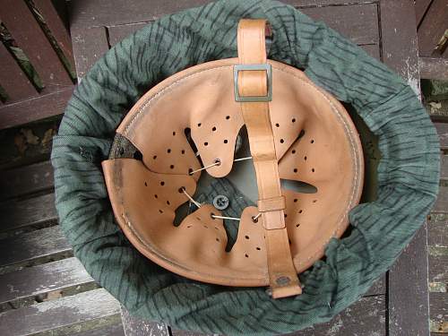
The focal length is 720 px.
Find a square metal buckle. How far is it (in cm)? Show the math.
Position in the image: (253, 68)
Opposite edges: (240, 64), (266, 100)
Size in the image = √((266 - 240)² + (100 - 64)²) = 44 px
Physical size ≈ 3.7 cm
Depth = focal length · physical size / size in the image = 720 · 3.7 / 44 = 60.5 cm
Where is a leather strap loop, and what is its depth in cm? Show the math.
Position in the image: (266, 159)
Opposite edges: (245, 20), (282, 297)
Size in the image = √((282 - 245)² + (297 - 20)²) = 279 px
Physical size ≈ 24.6 cm
Depth = focal length · physical size / size in the image = 720 · 24.6 / 279 = 63.5 cm
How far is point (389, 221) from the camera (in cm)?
58.4
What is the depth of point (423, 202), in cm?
58.5
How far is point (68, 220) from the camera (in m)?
0.59
